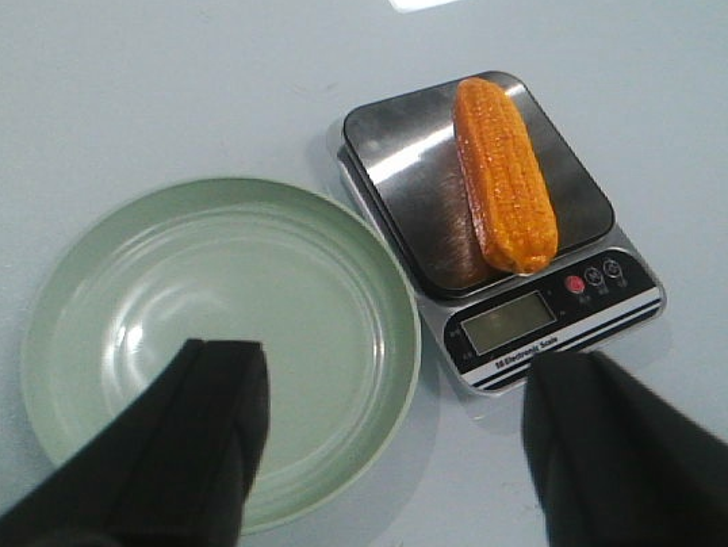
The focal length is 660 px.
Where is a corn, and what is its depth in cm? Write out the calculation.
Pixel: (506, 190)
Edges: (466, 184), (537, 166)
Apparent size = √((537 − 466)² + (184 − 166)²) = 73 px
Actual size ≈ 4.1 cm
Depth = focal length × actual size ÷ apparent size = 660 × 4.1 ÷ 73 = 37.1 cm
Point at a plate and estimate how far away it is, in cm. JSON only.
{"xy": [211, 259], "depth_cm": 38.5}
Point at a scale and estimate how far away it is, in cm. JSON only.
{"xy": [489, 318], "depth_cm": 37.6}
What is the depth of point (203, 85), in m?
0.46
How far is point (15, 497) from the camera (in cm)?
31.0
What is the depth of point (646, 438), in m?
0.09
